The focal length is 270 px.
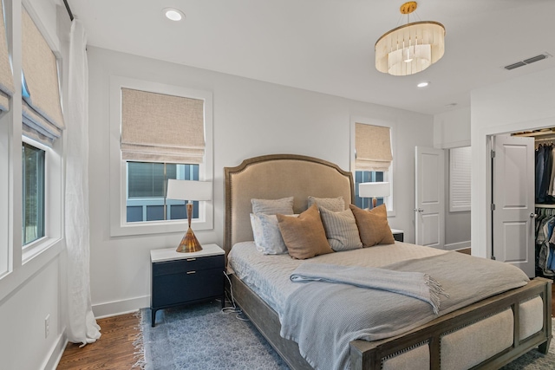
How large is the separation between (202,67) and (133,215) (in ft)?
6.11

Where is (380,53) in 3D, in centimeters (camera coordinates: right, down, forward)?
(76, -98, 203)

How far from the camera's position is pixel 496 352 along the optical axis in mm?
1737

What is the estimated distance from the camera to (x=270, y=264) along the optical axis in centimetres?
235

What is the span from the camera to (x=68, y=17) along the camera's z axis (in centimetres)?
231

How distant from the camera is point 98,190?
9.00 ft

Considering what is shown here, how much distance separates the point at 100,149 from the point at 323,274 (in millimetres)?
2499

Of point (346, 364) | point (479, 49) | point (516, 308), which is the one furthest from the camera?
point (479, 49)

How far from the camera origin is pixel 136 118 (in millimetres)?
2887

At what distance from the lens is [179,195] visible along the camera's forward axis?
2705 mm

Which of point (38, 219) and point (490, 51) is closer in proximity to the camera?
point (38, 219)

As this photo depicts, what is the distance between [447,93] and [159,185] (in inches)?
166

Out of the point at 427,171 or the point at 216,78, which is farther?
the point at 427,171

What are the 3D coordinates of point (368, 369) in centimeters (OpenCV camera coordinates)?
(40, 82, 120)

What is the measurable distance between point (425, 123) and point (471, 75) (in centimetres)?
177

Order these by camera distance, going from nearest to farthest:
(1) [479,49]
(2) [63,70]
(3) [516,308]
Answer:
1. (3) [516,308]
2. (2) [63,70]
3. (1) [479,49]

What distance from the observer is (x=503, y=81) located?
3.62 metres

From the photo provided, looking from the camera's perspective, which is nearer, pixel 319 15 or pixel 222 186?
pixel 319 15

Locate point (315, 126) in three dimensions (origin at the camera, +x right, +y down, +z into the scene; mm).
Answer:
(554, -853, 3996)

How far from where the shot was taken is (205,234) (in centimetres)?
322

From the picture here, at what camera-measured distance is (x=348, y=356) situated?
1.28 metres

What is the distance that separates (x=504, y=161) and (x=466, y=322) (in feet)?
11.0

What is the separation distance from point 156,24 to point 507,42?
3292mm
